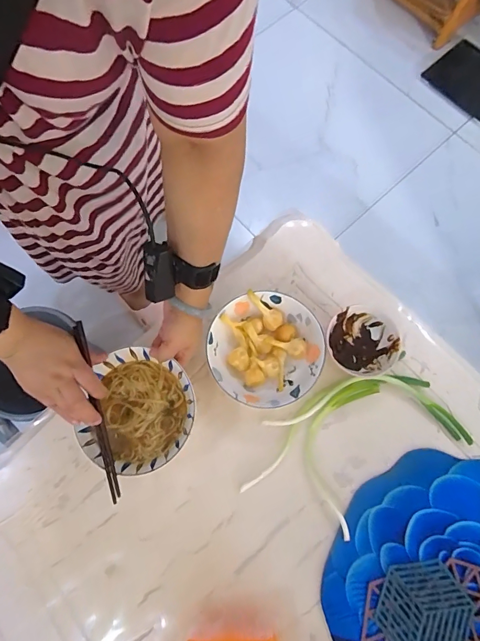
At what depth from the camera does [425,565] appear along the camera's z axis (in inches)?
21.72

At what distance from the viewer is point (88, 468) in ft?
1.892

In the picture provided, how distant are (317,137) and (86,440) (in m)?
1.217

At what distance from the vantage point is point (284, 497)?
0.575m

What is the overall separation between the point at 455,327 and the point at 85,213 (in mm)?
1097

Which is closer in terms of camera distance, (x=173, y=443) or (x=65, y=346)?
(x=65, y=346)

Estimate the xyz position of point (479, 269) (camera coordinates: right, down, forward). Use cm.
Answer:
(77.4, -16.3, 123.4)

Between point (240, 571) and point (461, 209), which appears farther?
point (461, 209)

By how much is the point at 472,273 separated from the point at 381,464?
904 mm

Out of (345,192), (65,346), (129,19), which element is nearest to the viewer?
(129,19)

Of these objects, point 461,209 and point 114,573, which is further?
point 461,209

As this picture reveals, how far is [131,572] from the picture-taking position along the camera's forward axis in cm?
56.2

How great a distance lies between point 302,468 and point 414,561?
0.204 m

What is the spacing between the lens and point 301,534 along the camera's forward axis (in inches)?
22.31

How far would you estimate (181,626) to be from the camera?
530mm

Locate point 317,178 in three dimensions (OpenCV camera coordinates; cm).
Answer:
(25.9, -47.5, 128.1)

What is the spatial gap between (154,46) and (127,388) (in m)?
0.443

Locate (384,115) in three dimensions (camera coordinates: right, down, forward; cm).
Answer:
(52.1, -73.9, 137.9)

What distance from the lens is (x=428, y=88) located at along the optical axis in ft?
4.597

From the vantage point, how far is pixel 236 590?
545 millimetres

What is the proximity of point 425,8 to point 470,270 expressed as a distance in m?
1.049

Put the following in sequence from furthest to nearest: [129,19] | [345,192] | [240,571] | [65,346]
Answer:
1. [345,192]
2. [240,571]
3. [65,346]
4. [129,19]

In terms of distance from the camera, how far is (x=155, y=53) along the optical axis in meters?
0.256
